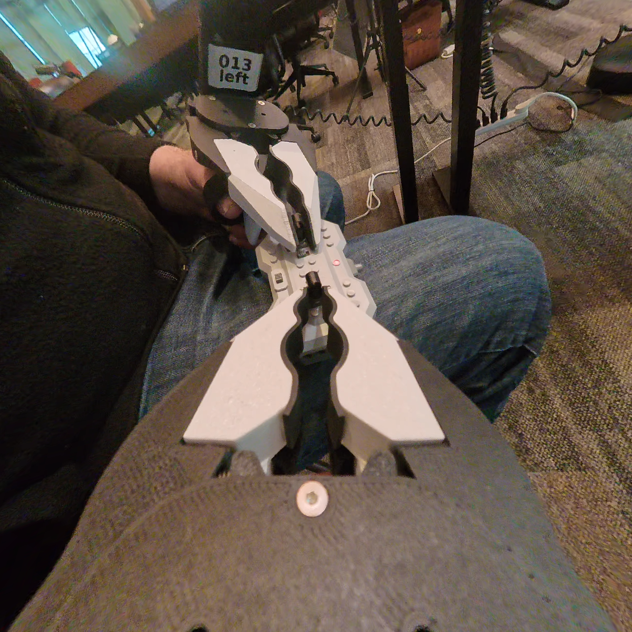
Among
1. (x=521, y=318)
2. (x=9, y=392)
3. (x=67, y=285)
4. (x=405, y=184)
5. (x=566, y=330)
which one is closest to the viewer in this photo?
(x=9, y=392)

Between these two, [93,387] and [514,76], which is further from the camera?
[514,76]

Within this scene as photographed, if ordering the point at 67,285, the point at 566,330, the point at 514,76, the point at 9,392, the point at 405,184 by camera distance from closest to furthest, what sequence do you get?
the point at 9,392
the point at 67,285
the point at 566,330
the point at 405,184
the point at 514,76

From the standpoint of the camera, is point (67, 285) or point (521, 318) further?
point (521, 318)

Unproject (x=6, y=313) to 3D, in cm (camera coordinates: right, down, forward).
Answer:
(-15.7, -0.1, 13.4)

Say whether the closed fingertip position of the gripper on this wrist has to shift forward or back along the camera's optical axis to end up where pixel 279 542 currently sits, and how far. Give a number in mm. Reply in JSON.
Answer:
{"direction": "back", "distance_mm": 108}

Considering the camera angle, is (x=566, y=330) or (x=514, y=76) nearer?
(x=566, y=330)

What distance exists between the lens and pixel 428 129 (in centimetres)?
149.7

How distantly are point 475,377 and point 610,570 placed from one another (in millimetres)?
658

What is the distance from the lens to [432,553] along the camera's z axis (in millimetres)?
43

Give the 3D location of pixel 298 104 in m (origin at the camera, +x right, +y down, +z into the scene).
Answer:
(-0.166, -1.954, 2.450)

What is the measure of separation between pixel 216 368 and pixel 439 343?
0.499 feet

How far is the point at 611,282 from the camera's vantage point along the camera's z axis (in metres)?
0.739

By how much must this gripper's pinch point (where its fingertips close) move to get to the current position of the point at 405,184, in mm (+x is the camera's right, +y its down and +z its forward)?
(326, -465, 815)

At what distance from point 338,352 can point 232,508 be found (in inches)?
2.57

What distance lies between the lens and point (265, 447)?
0.226 feet

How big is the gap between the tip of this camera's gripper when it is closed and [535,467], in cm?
75.6

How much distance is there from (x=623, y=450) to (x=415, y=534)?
2.806ft

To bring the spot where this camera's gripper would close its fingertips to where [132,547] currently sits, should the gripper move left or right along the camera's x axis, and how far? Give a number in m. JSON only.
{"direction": "left", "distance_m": 0.030}

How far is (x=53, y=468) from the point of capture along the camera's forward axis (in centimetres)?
15.3

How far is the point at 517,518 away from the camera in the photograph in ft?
0.166

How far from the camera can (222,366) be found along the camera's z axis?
0.274 ft

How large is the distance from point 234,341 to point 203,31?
219 millimetres

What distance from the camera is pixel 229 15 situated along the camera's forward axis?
170 millimetres

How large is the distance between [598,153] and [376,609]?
1.550 m

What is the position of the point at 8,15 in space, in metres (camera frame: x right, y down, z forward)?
(-4.094, -3.997, 3.533)

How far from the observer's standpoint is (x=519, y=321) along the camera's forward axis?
190 millimetres
